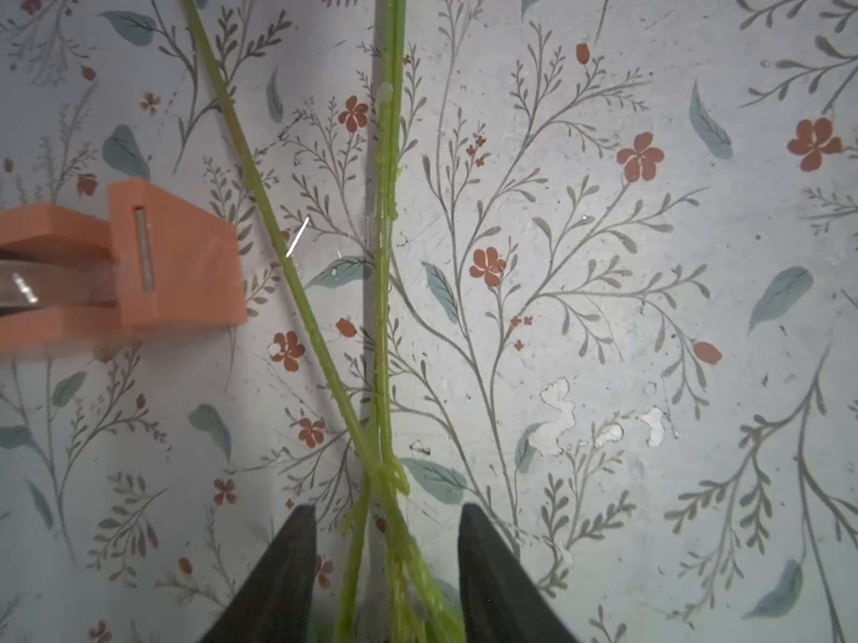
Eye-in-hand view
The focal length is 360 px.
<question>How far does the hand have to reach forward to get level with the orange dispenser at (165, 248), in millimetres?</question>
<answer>60mm</answer>
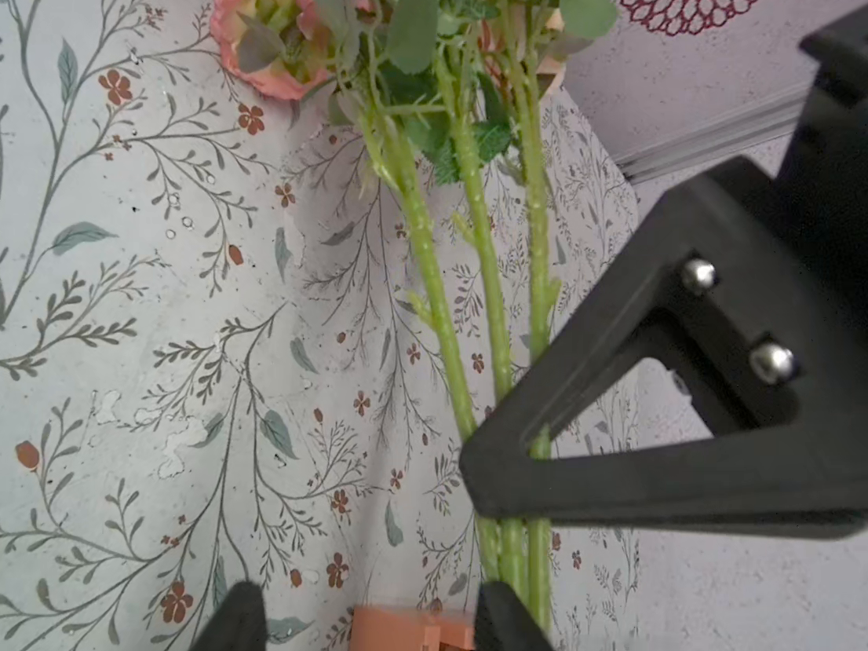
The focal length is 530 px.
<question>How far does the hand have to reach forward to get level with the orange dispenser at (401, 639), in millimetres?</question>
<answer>117mm</answer>
